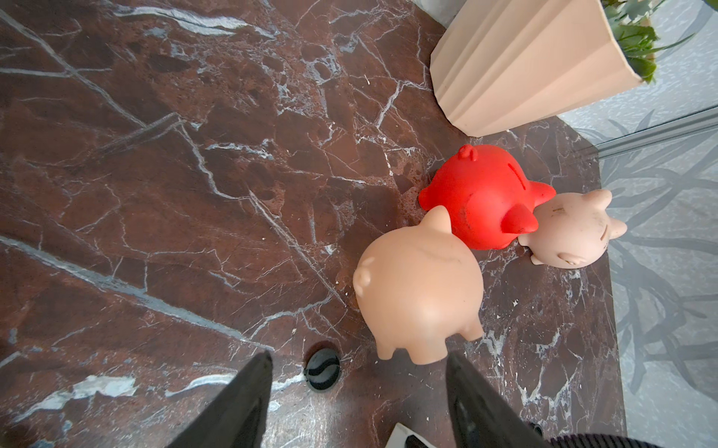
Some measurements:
To grasp the peach-tan piggy bank near (x=417, y=274), what opening width is needed?
I'd estimate 10.6 centimeters.

Which of the peach-tan piggy bank near (x=417, y=274) and the red piggy bank near (x=490, y=198) is the camera farther from?
The red piggy bank is more distant.

Length of the straight line joining the peach-tan piggy bank near (x=417, y=274) and the red piggy bank near (x=490, y=198)?
It comes to 12.6 centimeters.

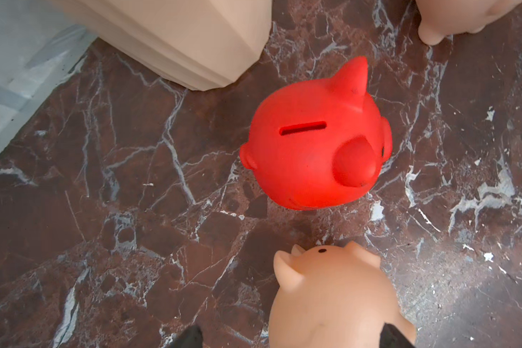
To grasp the red piggy bank near (x=316, y=151), what opening width is needed?
I'd estimate 10.5 centimeters.

Length of the straight line joining the peach-tan piggy bank near (x=334, y=304) and the red piggy bank near (x=316, y=151)?
It comes to 9.9 centimeters.

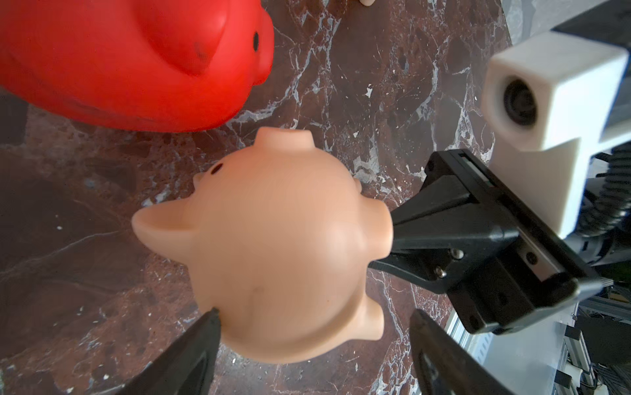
Length of the straight line joining the red piggy bank near (x=136, y=65) and the peach-tan piggy bank near (x=277, y=233)?
It comes to 7.3 centimeters.

